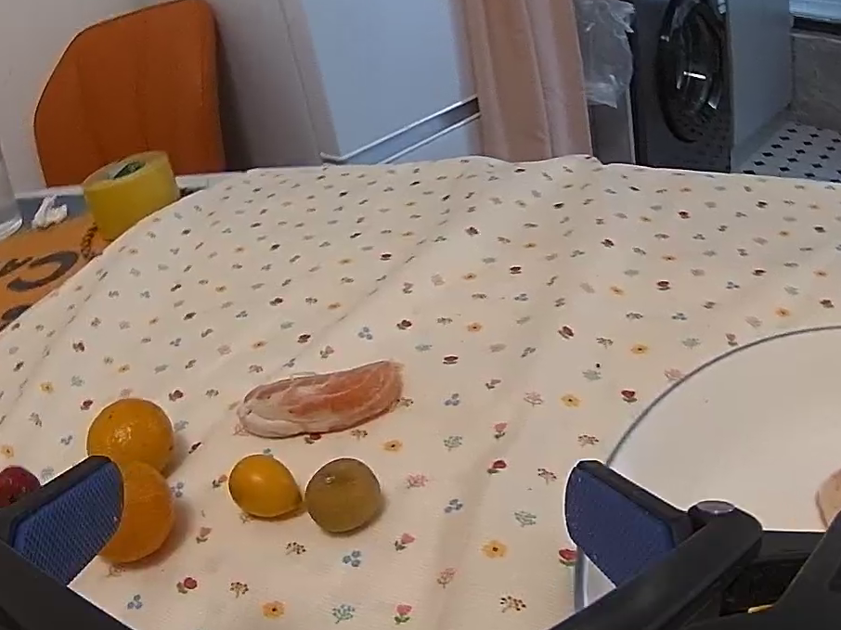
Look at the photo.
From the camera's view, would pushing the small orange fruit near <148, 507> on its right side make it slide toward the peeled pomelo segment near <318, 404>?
No.

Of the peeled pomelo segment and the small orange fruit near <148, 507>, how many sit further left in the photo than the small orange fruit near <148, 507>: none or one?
None.

